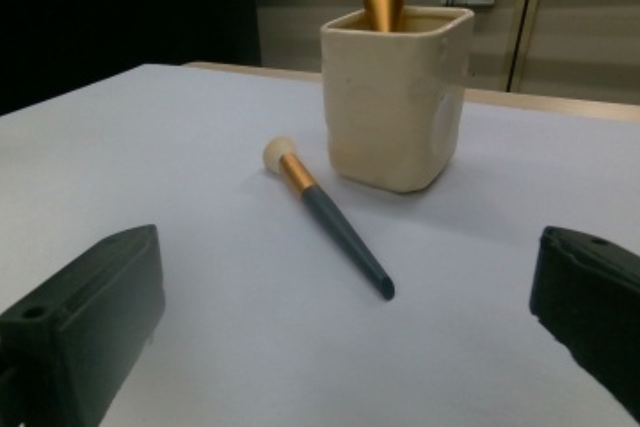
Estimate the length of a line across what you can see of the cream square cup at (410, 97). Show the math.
Physical size: about 9.4 cm
Edges: (323, 86), (461, 104)
Size in pixels = sqrt((461 - 323)^2 + (104 - 86)^2) = 139 px
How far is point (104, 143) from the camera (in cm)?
40.1
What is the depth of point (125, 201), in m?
0.30
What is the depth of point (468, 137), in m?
0.34
